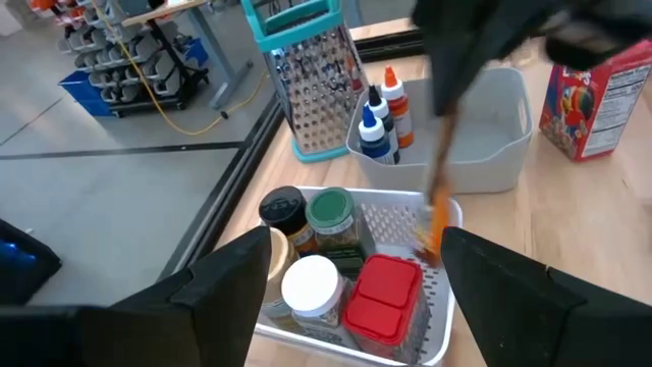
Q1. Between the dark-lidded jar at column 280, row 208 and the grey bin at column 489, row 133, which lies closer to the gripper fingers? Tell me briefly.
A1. It's the dark-lidded jar that's closer.

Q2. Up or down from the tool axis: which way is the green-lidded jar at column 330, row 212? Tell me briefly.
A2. It's down.

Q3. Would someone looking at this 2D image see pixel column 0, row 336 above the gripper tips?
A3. No.

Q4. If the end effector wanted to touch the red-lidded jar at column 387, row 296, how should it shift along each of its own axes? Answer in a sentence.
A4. You'd move 1.3 in to the right, 4.2 in down and 4.3 in forward.

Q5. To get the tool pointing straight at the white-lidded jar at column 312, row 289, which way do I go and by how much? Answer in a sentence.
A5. The move is 0.9 in to the left and 3.8 in down.

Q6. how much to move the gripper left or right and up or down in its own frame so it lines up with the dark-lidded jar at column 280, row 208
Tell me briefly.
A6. You'd move 2.2 in to the left and 2.7 in down.

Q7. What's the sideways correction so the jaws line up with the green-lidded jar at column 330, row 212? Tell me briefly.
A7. Estimate: 0.4 in to the left.

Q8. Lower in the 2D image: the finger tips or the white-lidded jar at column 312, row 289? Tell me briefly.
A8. The white-lidded jar at column 312, row 289 is lower in the 2D image.

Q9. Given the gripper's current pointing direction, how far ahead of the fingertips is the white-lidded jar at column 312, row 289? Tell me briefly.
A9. 4.1 in from the fingertips.

